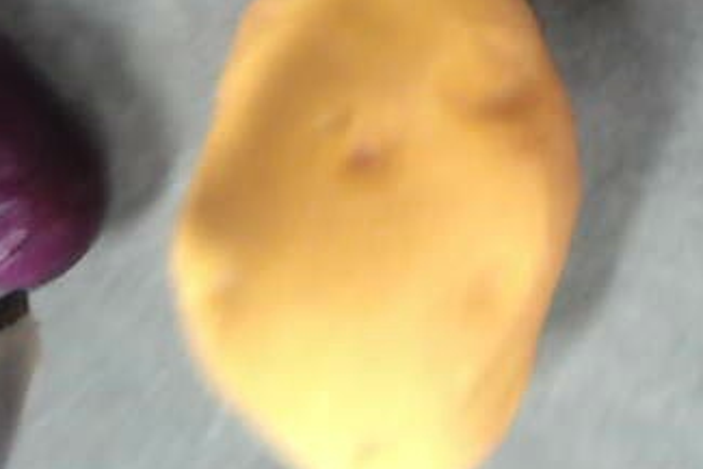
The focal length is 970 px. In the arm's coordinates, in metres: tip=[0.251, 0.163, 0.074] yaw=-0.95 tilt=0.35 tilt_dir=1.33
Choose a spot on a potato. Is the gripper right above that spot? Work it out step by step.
Potato: pixel (381, 212)
Going straight down, the gripper lands at: (389, 305)
Offset right in the picture ≈ -0.002 m
Offset up in the picture ≈ 0.013 m
Picture right, in the arm's axes = (cos(yaw), sin(yaw)) = (cos(-0.95), sin(-0.95)) = (0.582, -0.813)
Picture up, in the arm's axes = (-sin(yaw), cos(yaw)) = (0.813, 0.582)
Move = offset right · picture right + offset up · picture up = -0.002 · (0.582, -0.813) + 0.013 · (0.813, 0.582) = (0.009, 0.009) m
Target = tip + move = (0.251, 0.163) + (0.009, 0.009) = (0.260, 0.172) m
Distance to move = √(0.009² + 0.009²) = 0.013 m
Lined up (within 0.02 m)? 0.013 < 0.02, so yes
